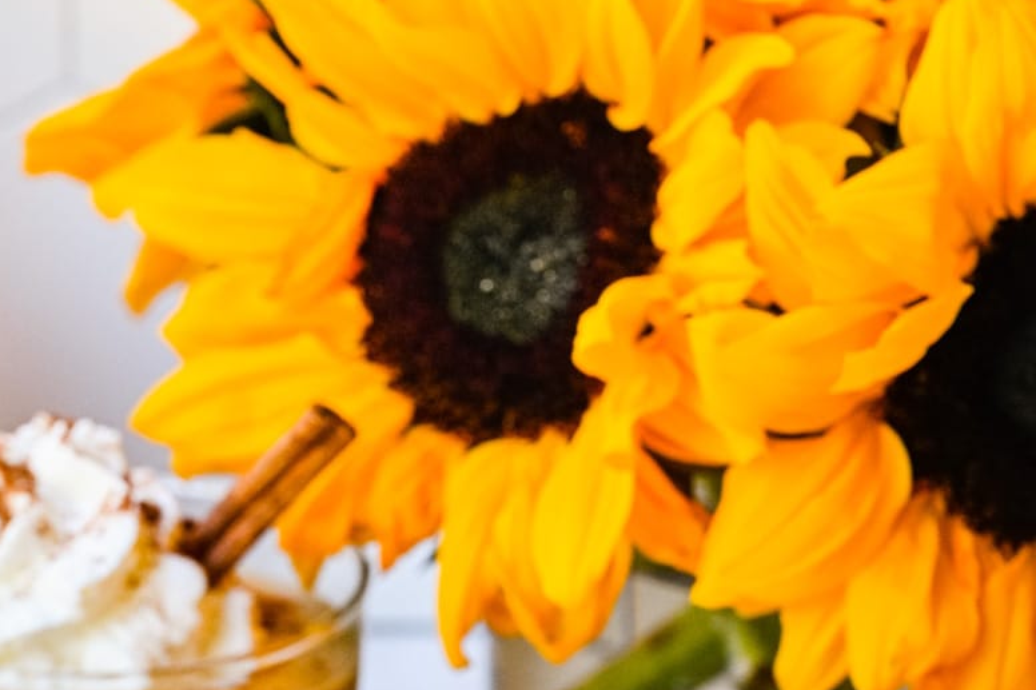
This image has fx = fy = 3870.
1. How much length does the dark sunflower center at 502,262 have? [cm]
5.4 centimeters
